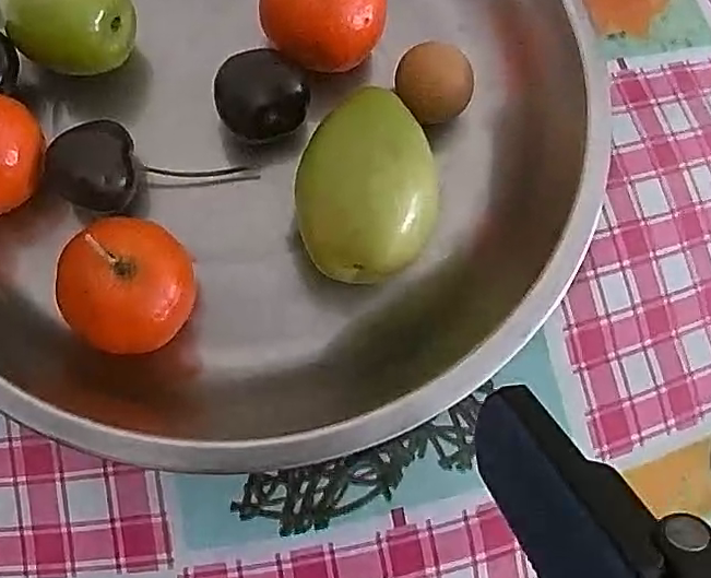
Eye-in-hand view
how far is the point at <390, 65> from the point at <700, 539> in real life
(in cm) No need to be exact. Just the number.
18
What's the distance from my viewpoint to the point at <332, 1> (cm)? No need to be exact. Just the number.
18
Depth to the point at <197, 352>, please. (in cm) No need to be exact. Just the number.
18
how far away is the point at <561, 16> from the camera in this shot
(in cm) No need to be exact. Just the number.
19
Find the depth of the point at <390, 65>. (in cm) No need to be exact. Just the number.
21
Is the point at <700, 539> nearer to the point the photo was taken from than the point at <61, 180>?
yes
